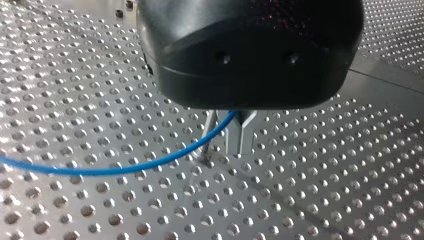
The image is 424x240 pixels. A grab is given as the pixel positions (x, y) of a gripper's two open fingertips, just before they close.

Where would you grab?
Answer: [[124, 202], [141, 153]]

